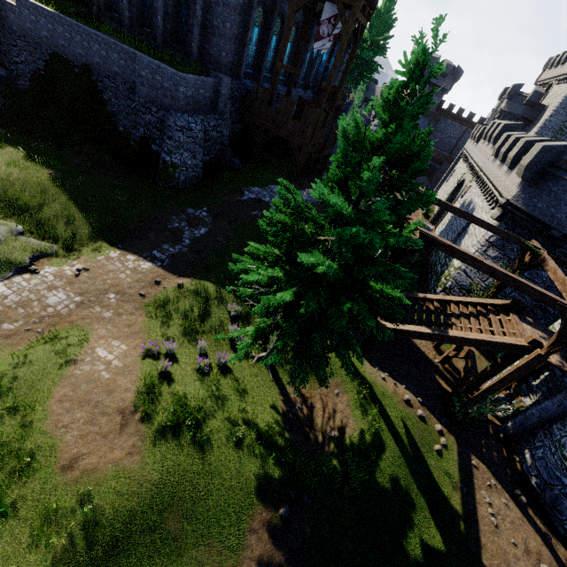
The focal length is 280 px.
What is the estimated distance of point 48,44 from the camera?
1880 cm

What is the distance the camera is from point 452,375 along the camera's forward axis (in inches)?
649

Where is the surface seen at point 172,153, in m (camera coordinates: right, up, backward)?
(-6.90, 8.05, -17.59)

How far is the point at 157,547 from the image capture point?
7.35 metres

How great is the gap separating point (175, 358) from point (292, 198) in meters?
7.95

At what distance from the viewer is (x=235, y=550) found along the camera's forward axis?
25.6ft

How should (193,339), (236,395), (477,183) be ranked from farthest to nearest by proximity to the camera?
(477,183) → (193,339) → (236,395)

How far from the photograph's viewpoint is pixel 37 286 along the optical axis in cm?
1216

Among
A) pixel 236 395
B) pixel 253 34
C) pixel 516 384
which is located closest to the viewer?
pixel 236 395

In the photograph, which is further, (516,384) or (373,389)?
(516,384)

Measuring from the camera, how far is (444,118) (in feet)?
175

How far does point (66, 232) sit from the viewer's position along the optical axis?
14766 mm

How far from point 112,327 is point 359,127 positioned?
1151 centimetres

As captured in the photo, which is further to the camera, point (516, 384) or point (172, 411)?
point (516, 384)

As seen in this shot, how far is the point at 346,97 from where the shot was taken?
124 ft

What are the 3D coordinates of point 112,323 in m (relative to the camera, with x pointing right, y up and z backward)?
(-7.09, -1.68, -11.79)

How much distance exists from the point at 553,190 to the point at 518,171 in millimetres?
2242

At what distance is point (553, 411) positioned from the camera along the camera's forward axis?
39.4ft

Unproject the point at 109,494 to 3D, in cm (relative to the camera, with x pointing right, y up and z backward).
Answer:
(-457, -555, -745)

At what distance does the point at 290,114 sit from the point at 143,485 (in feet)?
73.5

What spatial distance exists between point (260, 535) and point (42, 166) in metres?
21.5

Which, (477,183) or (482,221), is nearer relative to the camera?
(482,221)

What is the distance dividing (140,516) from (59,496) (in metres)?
2.04
